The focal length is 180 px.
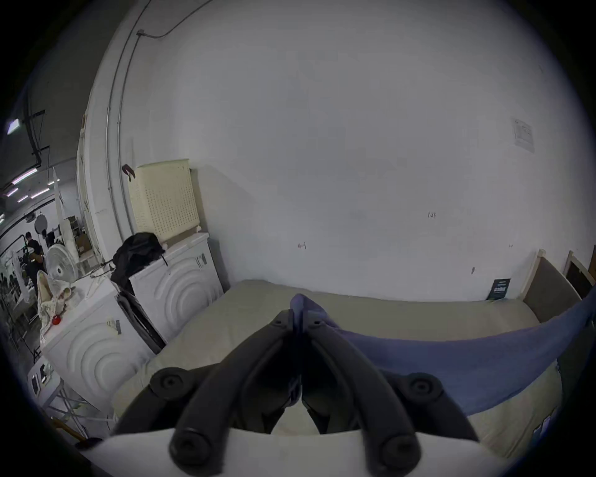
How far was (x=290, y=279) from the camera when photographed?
3.441 feet

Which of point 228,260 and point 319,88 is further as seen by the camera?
point 228,260

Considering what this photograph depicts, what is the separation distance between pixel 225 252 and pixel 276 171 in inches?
27.03

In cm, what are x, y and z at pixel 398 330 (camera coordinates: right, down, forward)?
(43.9, 40.3, 62.8)

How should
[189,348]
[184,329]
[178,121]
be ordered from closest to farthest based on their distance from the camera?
1. [189,348]
2. [184,329]
3. [178,121]

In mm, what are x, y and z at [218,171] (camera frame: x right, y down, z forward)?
(-489, -414, 951)

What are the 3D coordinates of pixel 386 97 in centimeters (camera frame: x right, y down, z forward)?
(37.4, -60.3, 52.7)

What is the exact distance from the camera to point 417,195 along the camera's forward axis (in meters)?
0.64

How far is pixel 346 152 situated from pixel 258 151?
1.440ft

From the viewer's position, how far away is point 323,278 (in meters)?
0.96

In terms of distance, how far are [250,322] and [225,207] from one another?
2.275 feet

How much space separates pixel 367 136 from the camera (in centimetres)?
62.8

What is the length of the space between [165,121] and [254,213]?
3.862ft

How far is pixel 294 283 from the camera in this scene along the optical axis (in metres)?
1.05

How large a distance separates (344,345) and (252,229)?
0.99m

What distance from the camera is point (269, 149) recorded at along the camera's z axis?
31.45 inches

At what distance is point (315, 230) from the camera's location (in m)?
0.88

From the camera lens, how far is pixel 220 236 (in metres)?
1.14

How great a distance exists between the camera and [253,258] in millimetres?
1096

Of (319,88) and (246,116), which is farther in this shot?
(246,116)

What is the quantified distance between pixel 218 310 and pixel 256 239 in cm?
46.6

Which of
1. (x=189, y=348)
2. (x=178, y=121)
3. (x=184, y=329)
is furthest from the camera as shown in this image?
(x=178, y=121)
